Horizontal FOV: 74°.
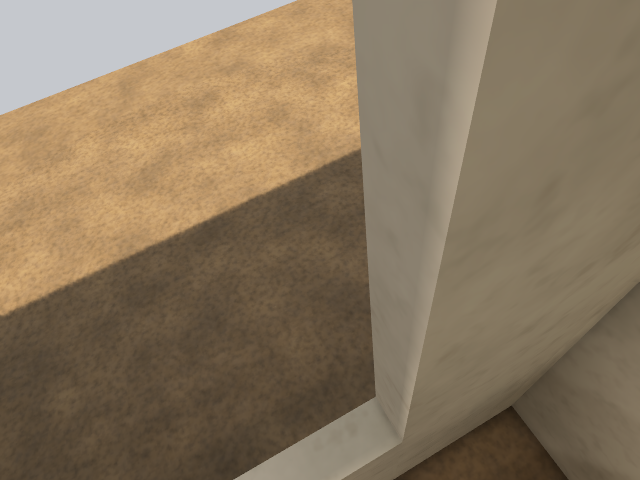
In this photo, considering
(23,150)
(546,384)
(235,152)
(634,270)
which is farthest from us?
(23,150)

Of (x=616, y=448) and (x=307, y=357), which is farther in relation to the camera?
(x=307, y=357)

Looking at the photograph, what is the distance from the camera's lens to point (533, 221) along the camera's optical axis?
0.979ft

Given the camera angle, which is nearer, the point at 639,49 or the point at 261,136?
the point at 639,49

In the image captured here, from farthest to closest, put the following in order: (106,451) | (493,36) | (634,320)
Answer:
(106,451), (634,320), (493,36)

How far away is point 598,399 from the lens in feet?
3.424

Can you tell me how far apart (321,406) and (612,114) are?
1560 millimetres

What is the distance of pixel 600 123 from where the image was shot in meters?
0.237

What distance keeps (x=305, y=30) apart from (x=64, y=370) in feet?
8.794

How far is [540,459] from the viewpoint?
4.701ft

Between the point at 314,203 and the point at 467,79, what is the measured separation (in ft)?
6.644

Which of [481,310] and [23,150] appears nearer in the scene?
[481,310]

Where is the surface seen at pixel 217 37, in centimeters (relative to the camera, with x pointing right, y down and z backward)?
(-78.4, -154.9, -323.2)

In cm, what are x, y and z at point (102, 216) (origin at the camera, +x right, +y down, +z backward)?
(-119.6, -12.9, -232.3)

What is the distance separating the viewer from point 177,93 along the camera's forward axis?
2.886 meters

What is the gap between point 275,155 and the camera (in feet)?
7.956

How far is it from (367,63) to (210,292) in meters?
1.838

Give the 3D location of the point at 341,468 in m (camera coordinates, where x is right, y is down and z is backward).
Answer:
(0.042, 0.447, -0.827)

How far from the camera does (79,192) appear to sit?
245.4 cm

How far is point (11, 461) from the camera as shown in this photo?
5.399 ft

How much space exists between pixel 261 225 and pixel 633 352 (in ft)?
5.319

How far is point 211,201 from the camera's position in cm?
228.6

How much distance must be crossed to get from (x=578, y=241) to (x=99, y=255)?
2249 millimetres
